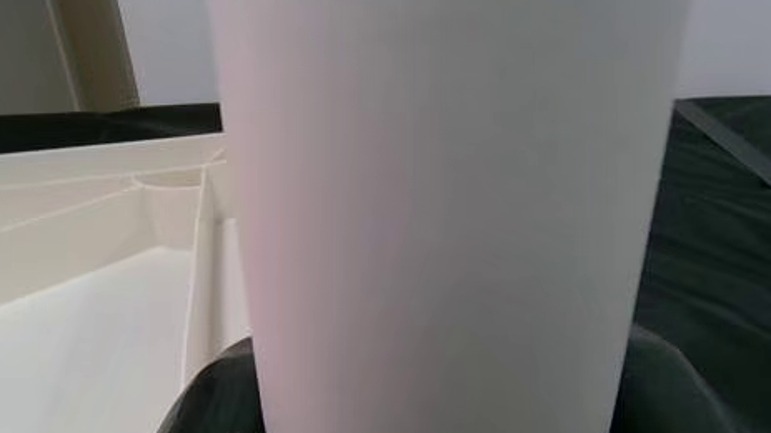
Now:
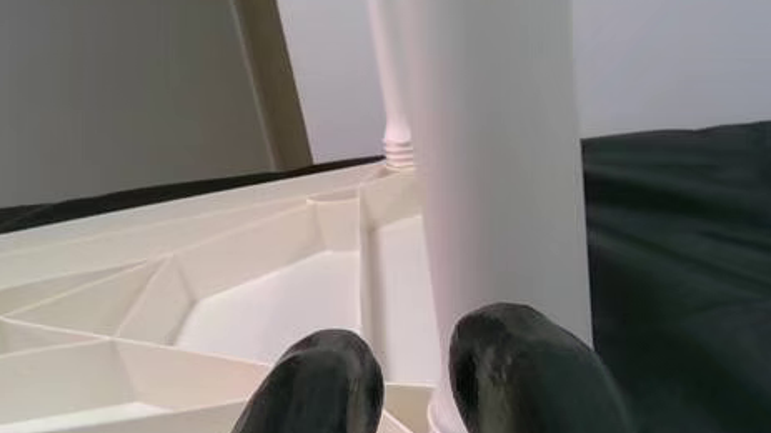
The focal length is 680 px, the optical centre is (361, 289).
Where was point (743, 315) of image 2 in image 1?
[652, 311]
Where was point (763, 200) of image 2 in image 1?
hidden
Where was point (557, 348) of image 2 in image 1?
on the gripper
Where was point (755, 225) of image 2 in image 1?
hidden
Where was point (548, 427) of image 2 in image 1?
on the gripper
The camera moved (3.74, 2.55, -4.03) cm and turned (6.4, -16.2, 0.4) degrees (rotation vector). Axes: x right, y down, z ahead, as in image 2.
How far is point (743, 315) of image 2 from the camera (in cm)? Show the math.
Same point in image 1: (652, 311)
Lens distortion: small
With the camera's turn undone = (652, 311) rotated by (-6.4, 16.2, -0.4) degrees = (925, 397)
Parallax in x = 925 - 743 = 182 px
Pixels from centre = 925 - 361 = 564 px
Depth = (focal length * move right - pixels from centre * move ahead) / parallax = (680 * 3.74 - 564 * (-4.03)) / 182 = (2543.2 - (-2272.92)) / 182 = 4816.12 / 182 = 26.5 cm
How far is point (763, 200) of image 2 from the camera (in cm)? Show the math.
Same point in image 1: hidden, so can't triangulate
Depth by eye ~ 37.9 cm
